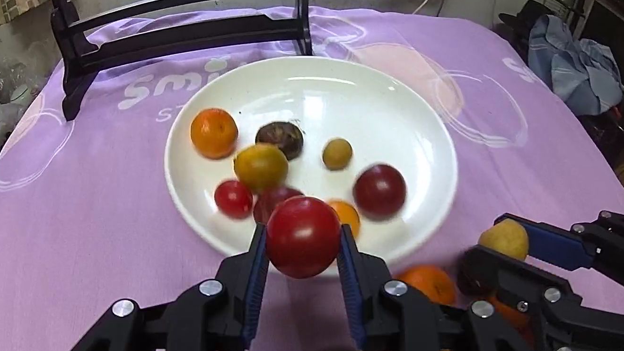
Q1. A rope from the camera is just long enough to reach the red tomato at (304, 236). Would it reach the dark red plum too?
A1. no

Q2. Were both items moved onto the same ray from the camera without changing their distances, which would be the occluder, the red tomato at (304, 236) or the dark red plum?
A2. the red tomato

Q3. Sorting the image centre and the white plate at (420, 135) by x ascending, which comes first, the object or the centre?
A3. the centre

Q4. When the white plate at (420, 135) is dragged toward the photo's centre, which side of it trails, left or right?
A4. right

